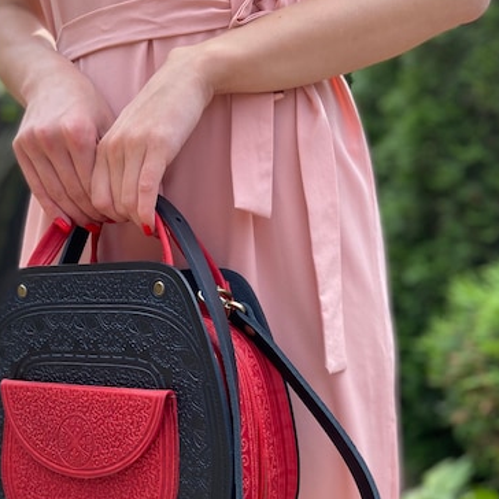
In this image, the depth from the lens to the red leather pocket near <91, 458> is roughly forty-one inches.
